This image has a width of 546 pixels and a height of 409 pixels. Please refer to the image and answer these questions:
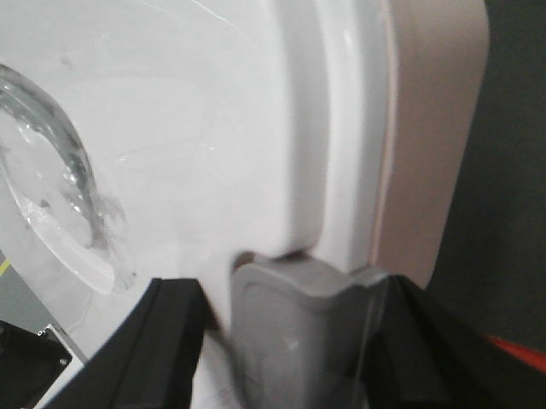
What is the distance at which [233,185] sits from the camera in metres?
0.093

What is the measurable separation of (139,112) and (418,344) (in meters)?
0.084

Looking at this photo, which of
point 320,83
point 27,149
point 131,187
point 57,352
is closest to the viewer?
point 320,83

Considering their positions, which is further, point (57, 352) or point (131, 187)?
point (57, 352)

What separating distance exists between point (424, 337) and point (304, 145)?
0.149 ft

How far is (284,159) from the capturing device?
0.259 feet

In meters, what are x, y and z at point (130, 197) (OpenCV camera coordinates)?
(-0.043, 0.002, 0.130)

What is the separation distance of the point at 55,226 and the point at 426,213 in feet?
0.502

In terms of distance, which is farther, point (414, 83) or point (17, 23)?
point (17, 23)

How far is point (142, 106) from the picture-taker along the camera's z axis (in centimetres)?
10.7

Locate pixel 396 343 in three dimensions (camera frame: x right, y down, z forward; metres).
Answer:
(0.024, 0.030, 0.082)

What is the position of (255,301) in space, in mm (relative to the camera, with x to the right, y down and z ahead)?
(-4, 25, 93)

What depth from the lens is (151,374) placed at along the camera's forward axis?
73 mm

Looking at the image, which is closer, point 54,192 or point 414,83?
point 414,83

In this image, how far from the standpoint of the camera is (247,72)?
0.078 meters

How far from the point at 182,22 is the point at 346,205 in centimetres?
4.9

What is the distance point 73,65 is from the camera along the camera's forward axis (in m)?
0.122

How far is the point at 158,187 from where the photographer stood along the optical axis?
11.7cm

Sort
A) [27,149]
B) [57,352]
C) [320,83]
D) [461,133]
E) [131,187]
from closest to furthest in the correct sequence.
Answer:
[320,83] < [461,133] < [131,187] < [27,149] < [57,352]

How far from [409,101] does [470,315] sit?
0.316m

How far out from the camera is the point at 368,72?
72 mm

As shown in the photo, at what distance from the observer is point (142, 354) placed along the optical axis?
0.254 ft

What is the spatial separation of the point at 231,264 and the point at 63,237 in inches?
4.58
